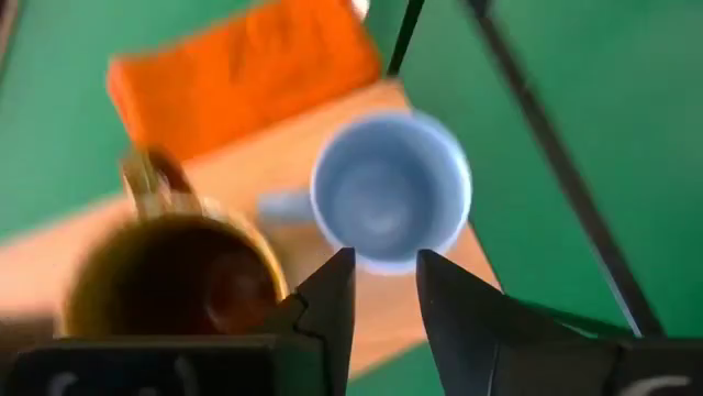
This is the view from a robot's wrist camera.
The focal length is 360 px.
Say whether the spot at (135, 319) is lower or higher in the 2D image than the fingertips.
lower
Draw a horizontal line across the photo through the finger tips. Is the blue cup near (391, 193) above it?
yes
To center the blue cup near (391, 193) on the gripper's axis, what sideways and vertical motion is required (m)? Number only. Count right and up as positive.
[0.016, -0.025]
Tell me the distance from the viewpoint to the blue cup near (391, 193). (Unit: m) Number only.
0.253
